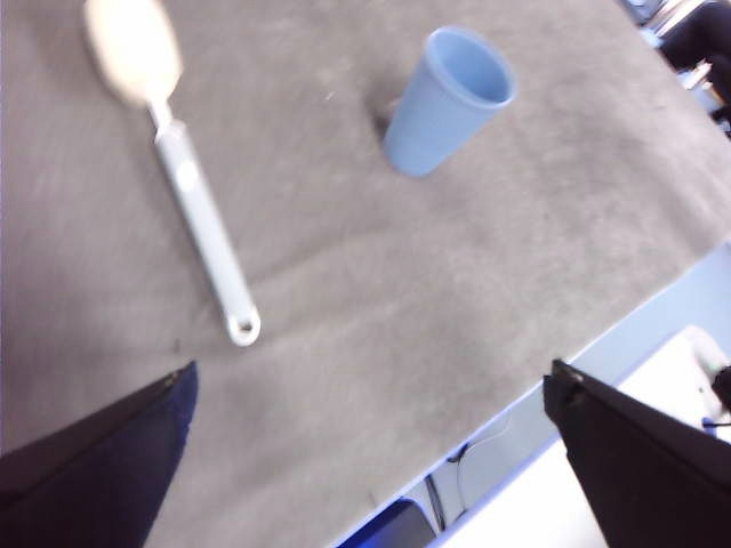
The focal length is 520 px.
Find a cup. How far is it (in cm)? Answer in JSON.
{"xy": [442, 120], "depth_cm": 41.1}
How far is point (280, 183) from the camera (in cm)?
41.4
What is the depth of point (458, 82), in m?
0.443
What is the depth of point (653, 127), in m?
0.737
